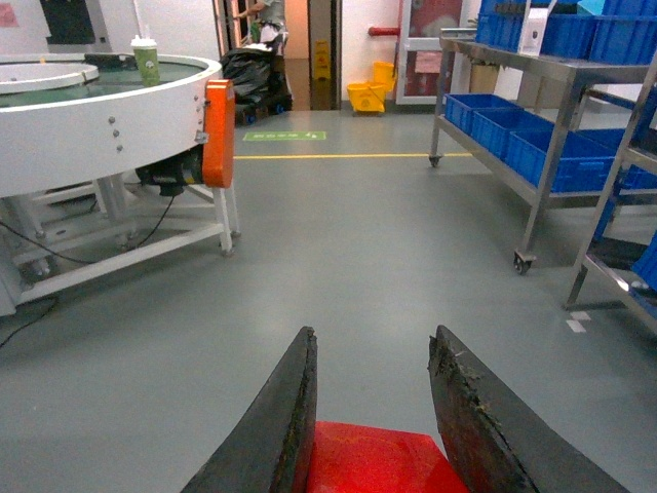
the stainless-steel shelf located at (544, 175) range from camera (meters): 1.69
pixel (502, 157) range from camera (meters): 2.13
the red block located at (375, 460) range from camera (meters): 0.08
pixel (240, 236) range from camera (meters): 2.24
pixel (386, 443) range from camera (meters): 0.08
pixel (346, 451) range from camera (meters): 0.08
